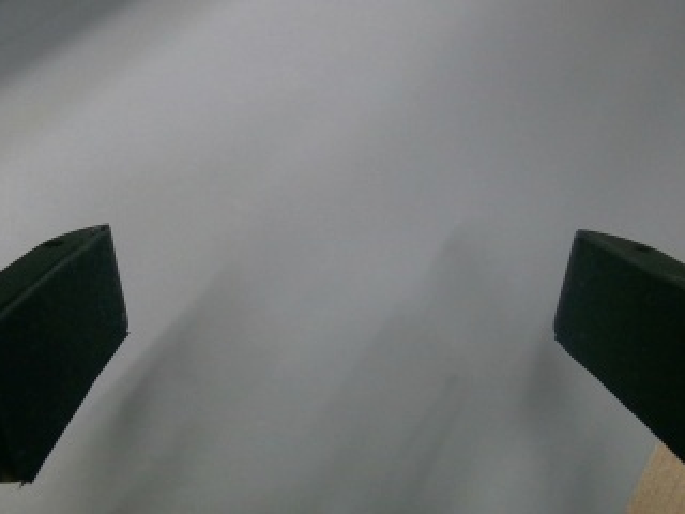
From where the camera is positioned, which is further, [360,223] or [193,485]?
[360,223]

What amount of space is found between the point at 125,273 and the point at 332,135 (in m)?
0.074

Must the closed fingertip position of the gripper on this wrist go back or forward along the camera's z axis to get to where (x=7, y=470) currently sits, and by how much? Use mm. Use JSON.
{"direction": "back", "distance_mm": 53}

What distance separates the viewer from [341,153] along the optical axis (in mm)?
144

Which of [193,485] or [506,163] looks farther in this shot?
[506,163]

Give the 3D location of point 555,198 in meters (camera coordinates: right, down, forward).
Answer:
(0.064, -0.018, 0.144)

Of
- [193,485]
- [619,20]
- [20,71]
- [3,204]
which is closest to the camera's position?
[193,485]

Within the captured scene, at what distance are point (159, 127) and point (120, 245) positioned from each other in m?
0.042

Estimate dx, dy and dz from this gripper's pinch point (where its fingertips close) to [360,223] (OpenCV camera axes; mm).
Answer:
(3, -11, 21)

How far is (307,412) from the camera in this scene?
0.109 m

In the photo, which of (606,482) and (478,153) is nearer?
(606,482)

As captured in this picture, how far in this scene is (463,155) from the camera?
0.148m

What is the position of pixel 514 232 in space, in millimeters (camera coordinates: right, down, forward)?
(49, -7, 137)

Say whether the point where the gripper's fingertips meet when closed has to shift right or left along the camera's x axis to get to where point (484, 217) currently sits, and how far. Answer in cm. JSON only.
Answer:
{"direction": "right", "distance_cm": 4.0}

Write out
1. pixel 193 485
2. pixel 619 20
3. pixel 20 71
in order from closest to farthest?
1. pixel 193 485
2. pixel 20 71
3. pixel 619 20

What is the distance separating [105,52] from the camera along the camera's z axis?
0.153 metres

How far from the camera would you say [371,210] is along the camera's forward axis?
13.6 cm

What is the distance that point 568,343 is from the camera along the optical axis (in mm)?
97

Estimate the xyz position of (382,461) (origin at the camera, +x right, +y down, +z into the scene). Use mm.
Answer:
(9, 46, 106)

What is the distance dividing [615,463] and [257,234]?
10.4 centimetres

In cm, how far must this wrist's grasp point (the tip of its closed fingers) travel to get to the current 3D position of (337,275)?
1.4

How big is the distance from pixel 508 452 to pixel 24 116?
0.168m

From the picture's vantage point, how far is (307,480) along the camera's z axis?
0.103 meters

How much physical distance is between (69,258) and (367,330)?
0.072m

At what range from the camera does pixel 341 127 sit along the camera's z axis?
0.148 metres

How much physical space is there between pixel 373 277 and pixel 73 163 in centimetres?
9.5

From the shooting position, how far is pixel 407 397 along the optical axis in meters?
0.113
